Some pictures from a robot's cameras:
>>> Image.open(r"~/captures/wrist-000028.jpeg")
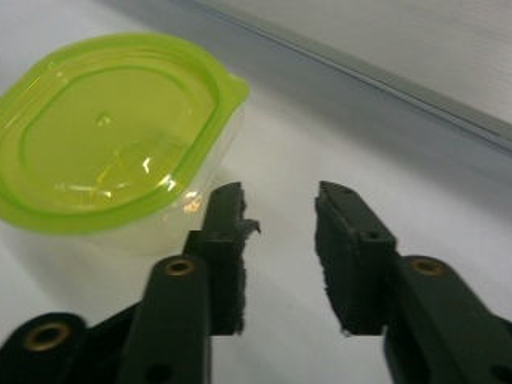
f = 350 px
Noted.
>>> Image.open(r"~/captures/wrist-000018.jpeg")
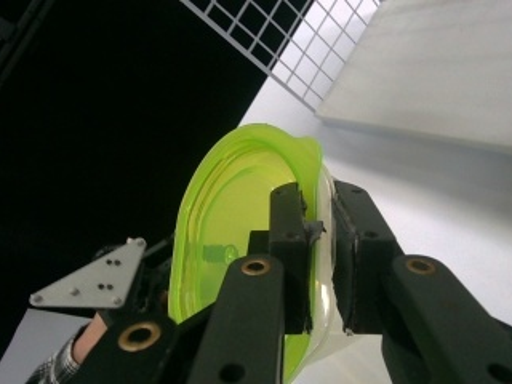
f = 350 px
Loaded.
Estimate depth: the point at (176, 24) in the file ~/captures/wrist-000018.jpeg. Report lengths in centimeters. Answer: 104.8
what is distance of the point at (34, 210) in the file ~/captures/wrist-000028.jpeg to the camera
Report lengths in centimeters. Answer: 12.2
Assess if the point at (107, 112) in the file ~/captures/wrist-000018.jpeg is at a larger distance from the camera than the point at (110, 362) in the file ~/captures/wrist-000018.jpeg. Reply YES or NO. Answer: YES.
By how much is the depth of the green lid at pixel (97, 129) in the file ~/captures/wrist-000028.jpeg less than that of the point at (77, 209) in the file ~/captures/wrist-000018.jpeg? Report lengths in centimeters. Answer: 97.0
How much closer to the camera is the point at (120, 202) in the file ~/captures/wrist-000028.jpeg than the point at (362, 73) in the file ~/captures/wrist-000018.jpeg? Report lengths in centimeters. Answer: 22.1
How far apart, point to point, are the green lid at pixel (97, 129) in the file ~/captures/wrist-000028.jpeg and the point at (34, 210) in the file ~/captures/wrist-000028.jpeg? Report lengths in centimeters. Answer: 4.2
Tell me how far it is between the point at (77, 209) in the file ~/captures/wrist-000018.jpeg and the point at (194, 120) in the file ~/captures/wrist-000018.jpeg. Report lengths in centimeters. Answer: 45.0
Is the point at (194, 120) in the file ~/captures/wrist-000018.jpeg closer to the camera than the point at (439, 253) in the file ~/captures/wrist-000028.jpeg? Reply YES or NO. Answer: NO.
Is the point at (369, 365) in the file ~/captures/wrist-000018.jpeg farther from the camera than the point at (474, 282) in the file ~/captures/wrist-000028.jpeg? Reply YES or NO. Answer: YES.
